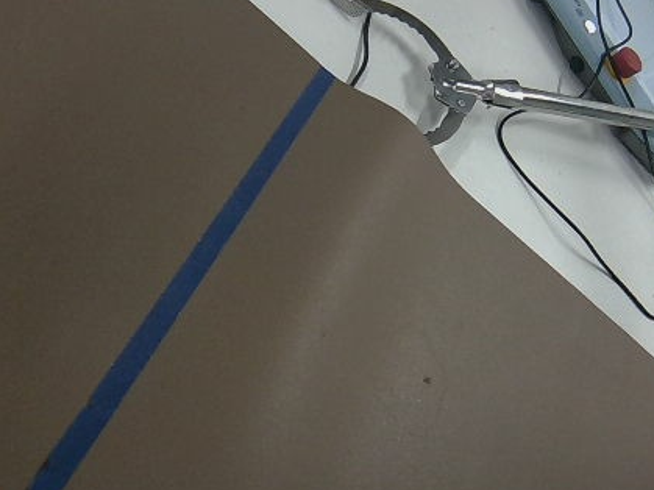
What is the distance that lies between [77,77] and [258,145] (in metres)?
0.085

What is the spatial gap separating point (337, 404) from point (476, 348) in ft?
0.304

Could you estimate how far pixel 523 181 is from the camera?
621mm

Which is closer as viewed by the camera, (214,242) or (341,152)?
(214,242)

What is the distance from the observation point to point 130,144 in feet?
0.993

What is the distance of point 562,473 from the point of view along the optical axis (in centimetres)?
37.2

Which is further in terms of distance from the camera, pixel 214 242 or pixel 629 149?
pixel 629 149

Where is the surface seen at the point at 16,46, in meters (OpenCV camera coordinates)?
(-0.126, -0.081, 0.290)

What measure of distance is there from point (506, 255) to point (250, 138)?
0.163m

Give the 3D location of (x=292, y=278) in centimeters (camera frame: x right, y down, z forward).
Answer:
(-1.5, 1.5, 32.3)

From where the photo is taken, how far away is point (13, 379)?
0.807ft

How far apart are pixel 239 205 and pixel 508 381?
165 millimetres

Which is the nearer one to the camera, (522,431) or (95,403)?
(95,403)

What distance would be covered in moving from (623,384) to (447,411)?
0.455ft

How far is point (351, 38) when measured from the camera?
1.859 feet

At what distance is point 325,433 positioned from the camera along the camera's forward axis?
0.999ft

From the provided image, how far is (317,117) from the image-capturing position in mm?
365

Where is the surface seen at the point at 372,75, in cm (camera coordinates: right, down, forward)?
(3.5, -13.3, 56.4)

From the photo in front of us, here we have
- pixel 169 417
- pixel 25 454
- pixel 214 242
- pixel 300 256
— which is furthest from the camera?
pixel 300 256

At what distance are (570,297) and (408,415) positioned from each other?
0.486ft

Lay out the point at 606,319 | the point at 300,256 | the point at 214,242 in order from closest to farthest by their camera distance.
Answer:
the point at 214,242 → the point at 300,256 → the point at 606,319

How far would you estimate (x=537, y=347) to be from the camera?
39.5cm

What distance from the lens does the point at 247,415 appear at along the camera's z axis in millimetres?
288
